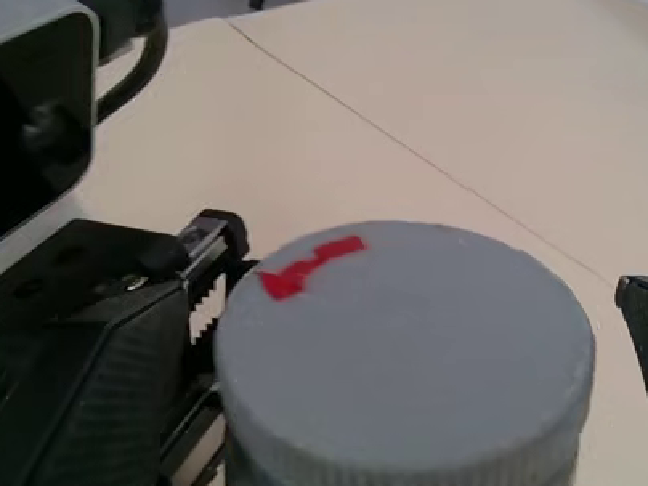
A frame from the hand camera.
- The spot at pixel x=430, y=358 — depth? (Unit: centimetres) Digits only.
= 7.5
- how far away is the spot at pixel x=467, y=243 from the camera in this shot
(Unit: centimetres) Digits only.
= 9.4
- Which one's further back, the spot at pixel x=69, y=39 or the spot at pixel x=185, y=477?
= spot at pixel x=185, y=477
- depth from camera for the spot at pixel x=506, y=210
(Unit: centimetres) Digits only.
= 36.4
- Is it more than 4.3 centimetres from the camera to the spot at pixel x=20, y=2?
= Yes.
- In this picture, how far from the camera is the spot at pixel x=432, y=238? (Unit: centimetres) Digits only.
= 9.5
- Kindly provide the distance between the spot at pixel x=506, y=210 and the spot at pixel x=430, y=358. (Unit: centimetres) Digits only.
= 30.6
